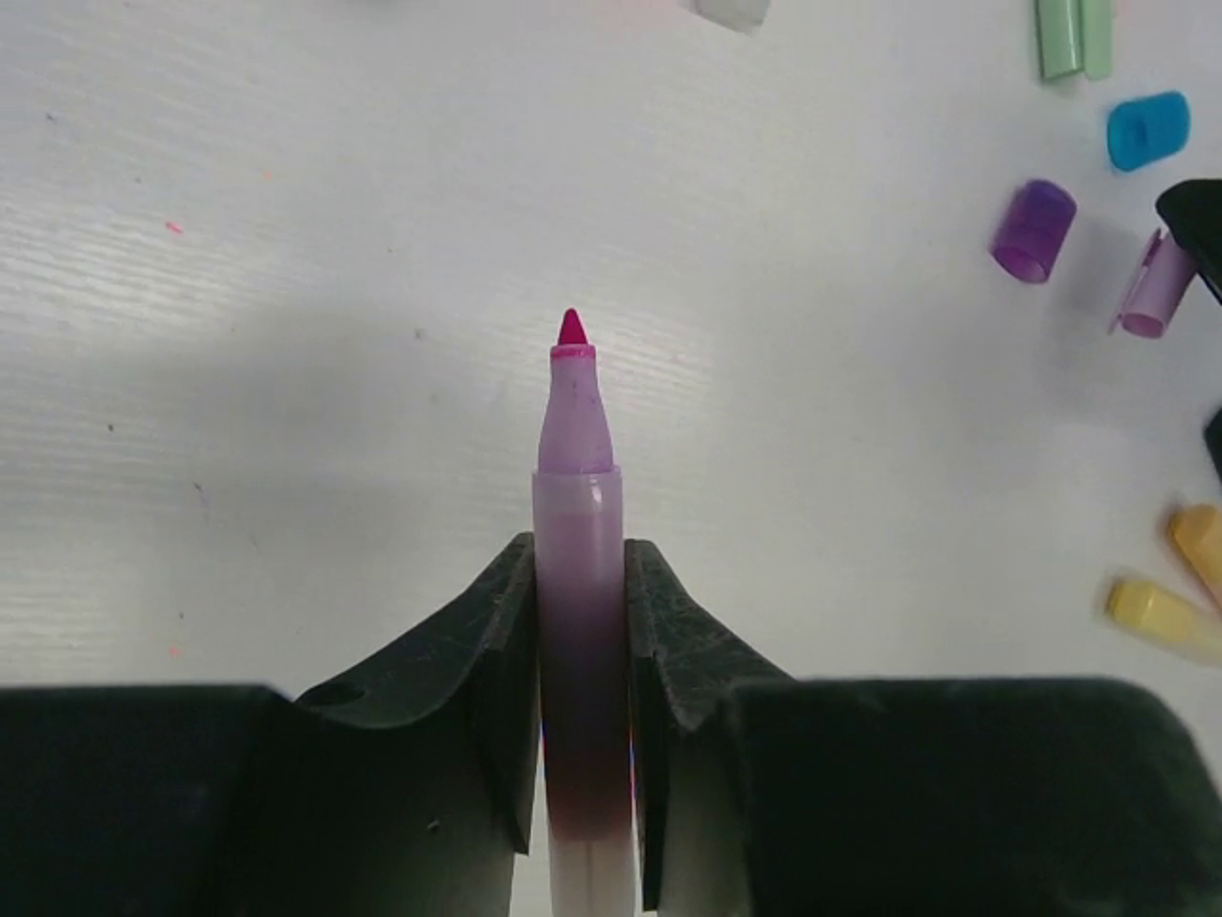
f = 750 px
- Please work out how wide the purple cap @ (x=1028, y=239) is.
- Roughly 2.4 centimeters
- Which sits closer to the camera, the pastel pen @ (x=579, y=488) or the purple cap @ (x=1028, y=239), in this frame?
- The pastel pen
